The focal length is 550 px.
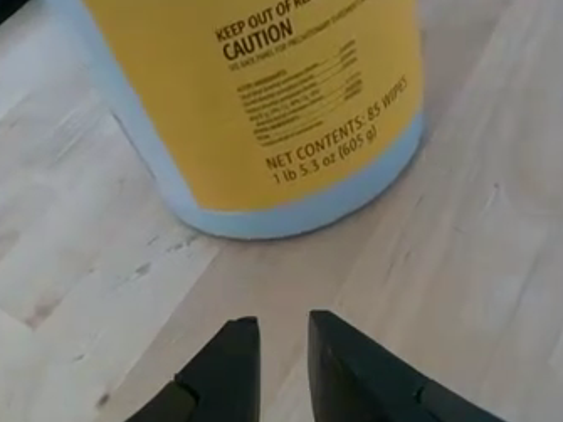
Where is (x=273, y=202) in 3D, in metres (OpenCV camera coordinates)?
(-0.003, -0.003, 0.172)

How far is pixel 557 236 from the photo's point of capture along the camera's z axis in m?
0.155

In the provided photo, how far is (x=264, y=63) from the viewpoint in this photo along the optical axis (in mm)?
136

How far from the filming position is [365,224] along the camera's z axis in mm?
181

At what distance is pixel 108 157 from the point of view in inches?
9.84

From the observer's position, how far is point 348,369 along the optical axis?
0.080 meters

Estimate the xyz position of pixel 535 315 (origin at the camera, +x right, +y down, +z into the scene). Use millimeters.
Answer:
(63, 26, 141)

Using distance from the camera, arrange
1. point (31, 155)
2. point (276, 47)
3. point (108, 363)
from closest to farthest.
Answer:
point (276, 47) → point (108, 363) → point (31, 155)

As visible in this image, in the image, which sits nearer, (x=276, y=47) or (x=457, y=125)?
(x=276, y=47)

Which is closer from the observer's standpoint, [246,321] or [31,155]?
[246,321]

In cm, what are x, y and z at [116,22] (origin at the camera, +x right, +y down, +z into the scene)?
(-3.9, -4.4, 12.7)

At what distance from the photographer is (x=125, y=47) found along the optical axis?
0.132 metres

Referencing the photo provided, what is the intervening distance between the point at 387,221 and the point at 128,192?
4.38 inches

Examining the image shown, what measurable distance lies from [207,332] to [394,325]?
0.190ft

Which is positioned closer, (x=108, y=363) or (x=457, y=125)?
(x=108, y=363)

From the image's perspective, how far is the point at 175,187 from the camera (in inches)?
7.03

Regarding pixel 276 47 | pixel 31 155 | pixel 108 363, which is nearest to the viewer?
pixel 276 47

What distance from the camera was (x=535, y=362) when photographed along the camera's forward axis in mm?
133

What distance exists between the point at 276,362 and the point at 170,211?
85mm

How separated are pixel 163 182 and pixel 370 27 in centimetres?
8.1

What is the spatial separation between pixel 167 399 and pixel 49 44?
0.346 metres

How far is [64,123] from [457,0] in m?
0.199

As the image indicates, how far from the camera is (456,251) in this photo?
161 mm
